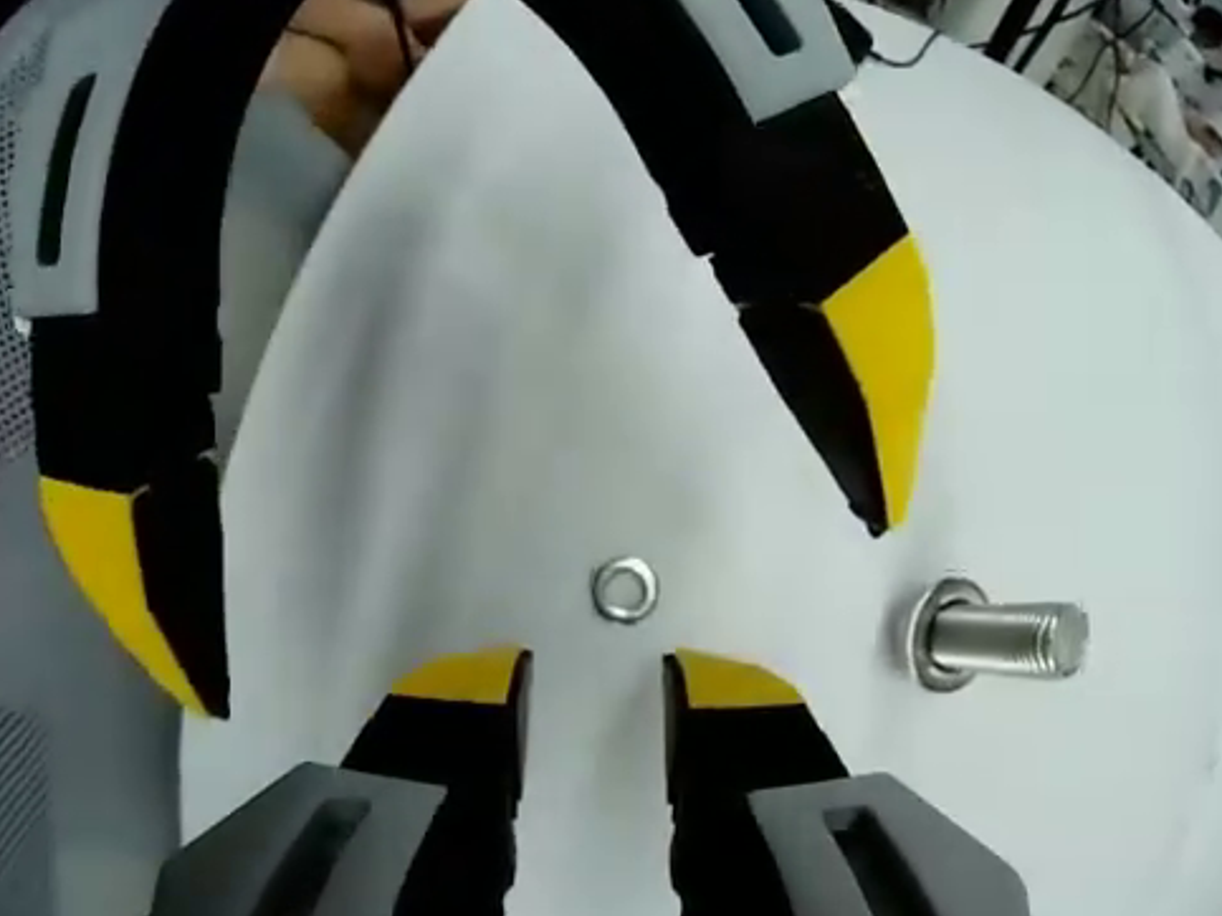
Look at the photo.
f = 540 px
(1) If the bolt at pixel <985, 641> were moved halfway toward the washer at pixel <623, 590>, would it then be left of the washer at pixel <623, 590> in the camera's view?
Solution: no
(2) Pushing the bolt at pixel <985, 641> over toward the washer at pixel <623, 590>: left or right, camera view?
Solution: left
